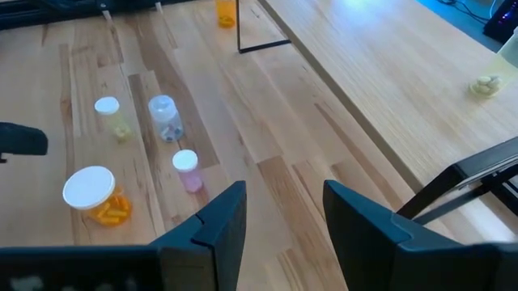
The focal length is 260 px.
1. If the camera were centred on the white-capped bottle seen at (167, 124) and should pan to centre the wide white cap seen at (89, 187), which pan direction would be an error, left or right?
right
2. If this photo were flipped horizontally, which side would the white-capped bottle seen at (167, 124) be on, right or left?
right
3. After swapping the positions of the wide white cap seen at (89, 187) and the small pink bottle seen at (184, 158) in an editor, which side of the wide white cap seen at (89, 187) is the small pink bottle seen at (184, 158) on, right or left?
left
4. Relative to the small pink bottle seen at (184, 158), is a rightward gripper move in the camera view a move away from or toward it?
away from
